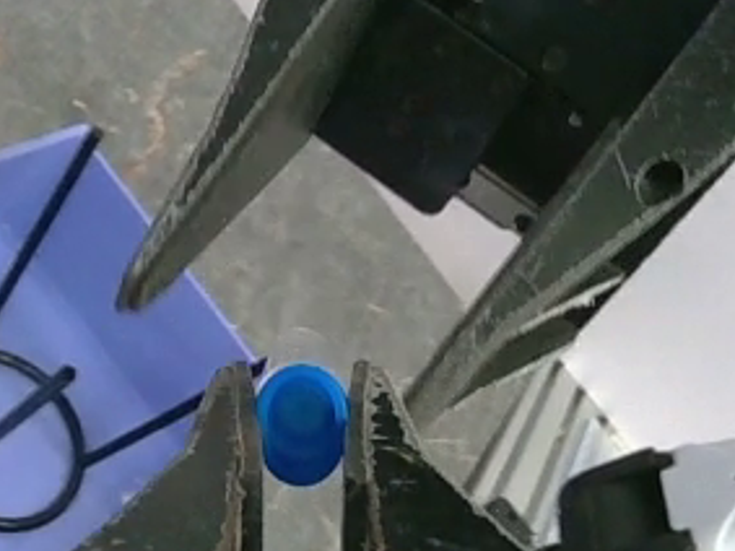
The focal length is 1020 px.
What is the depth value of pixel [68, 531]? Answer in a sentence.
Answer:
Pixel [68, 531] lies at roughly 41.8 centimetres from the camera.
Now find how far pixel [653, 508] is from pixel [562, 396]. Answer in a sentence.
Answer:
distance from pixel [562, 396] to pixel [653, 508] is roughly 32.3 centimetres
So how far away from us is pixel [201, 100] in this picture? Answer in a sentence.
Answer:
The camera sees pixel [201, 100] at a depth of 66.6 centimetres.
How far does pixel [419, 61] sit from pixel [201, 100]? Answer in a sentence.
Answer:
Measured in 3D, the distance from pixel [201, 100] to pixel [419, 61] is 46.1 centimetres.
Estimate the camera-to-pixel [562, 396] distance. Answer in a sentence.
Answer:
The distance between the lens and pixel [562, 396] is 81.7 centimetres.
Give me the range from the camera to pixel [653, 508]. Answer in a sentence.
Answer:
The camera is separated from pixel [653, 508] by 49.4 centimetres.
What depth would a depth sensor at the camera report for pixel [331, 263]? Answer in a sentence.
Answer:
In this image, the depth of pixel [331, 263] is roughly 67.7 centimetres.
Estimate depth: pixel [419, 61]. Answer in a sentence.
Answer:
The z-distance from the camera to pixel [419, 61] is 22.6 centimetres.
